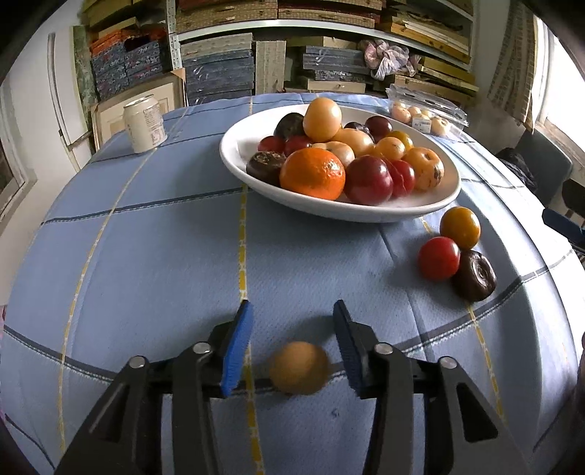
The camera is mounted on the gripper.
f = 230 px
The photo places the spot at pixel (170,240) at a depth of 6.3 inches.
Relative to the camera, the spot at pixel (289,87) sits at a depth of 41.2 inches.
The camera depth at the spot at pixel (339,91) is 40.3 inches.
